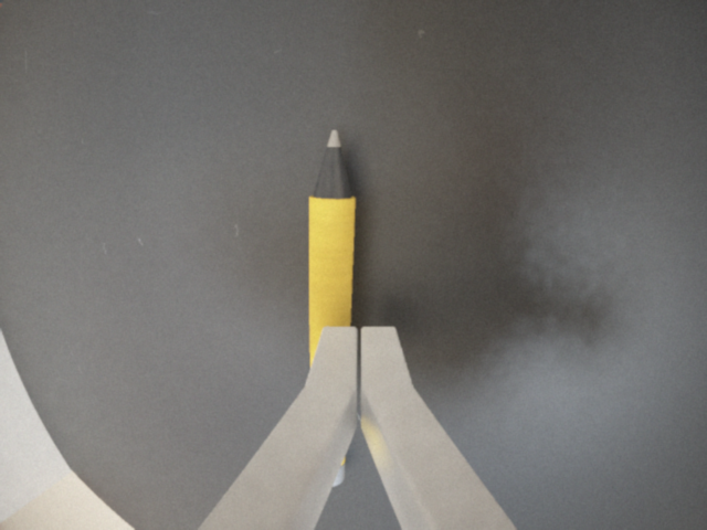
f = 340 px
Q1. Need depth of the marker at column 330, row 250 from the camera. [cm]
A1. 8.4 centimetres.

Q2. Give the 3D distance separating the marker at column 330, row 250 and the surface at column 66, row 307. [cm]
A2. 24.8 centimetres.

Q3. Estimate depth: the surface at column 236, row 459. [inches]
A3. 5.9 inches.

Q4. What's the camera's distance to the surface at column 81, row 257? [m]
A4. 0.165 metres.

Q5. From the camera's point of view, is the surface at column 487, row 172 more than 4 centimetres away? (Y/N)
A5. Y.

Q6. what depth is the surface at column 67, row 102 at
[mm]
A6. 139 millimetres.

